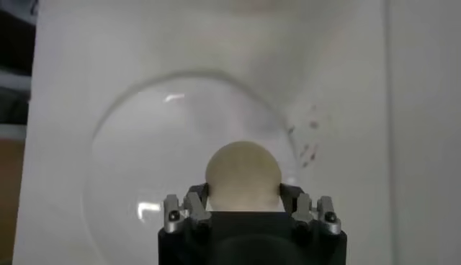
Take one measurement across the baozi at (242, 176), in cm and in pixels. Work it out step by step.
Real size: about 7.5 cm
Endpoints: (205, 176), (281, 176)
Apparent size = 281 - 205 = 76 px
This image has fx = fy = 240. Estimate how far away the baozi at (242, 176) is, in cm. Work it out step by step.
Distance = focal length * real size / apparent size = 240 * 7.5 / 76 = 23.7 cm
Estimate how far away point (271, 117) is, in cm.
38.7
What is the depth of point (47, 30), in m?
0.350
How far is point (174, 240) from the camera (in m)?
0.133
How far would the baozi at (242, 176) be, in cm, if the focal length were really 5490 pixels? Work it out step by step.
Distance = focal length * real size / apparent size = 5490 * 7.5 / 76 = 541.8 cm
